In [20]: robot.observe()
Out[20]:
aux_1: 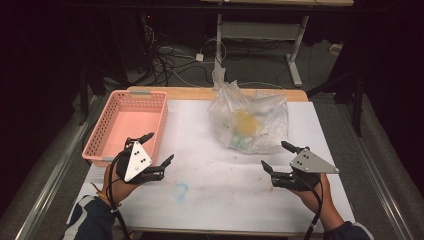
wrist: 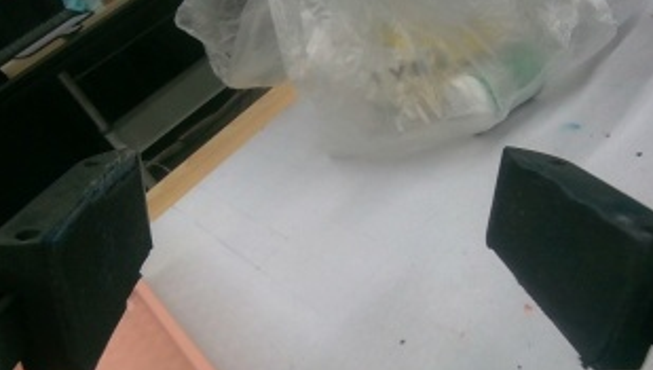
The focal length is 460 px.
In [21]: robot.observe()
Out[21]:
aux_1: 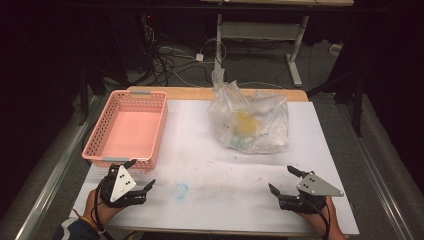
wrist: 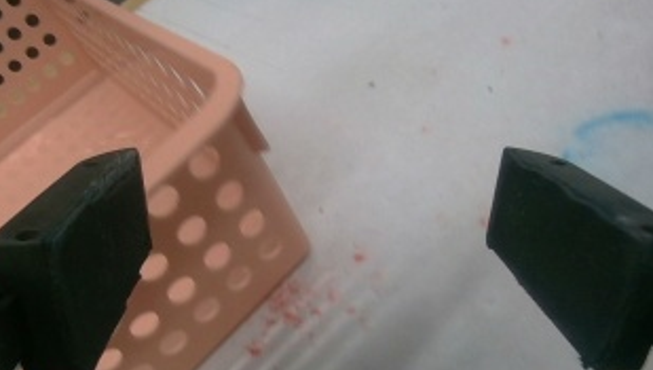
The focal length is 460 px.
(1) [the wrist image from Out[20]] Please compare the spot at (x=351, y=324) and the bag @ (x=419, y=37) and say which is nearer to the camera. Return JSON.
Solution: {"estimate": "spot at (x=351, y=324)"}
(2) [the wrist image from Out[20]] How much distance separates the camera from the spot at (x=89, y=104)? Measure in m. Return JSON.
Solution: {"estimate_m": 1.474}
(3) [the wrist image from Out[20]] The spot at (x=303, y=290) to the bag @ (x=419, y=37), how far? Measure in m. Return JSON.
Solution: {"estimate_m": 0.187}
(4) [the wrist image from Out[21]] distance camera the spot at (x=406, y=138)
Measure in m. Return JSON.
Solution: {"estimate_m": 0.200}
